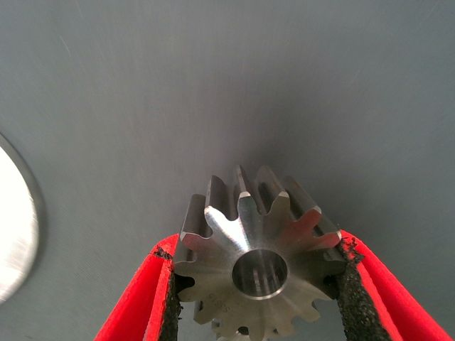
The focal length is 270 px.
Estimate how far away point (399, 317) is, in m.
0.063
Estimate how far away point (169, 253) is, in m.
0.079
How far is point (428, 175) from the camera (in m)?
0.161
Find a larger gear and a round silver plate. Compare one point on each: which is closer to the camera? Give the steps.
Larger gear: at (257, 251), depth ~ 8.1 cm
Round silver plate: at (18, 209), depth ~ 14.2 cm
Compare the depths: 8.1 < 14.2
Answer: larger gear
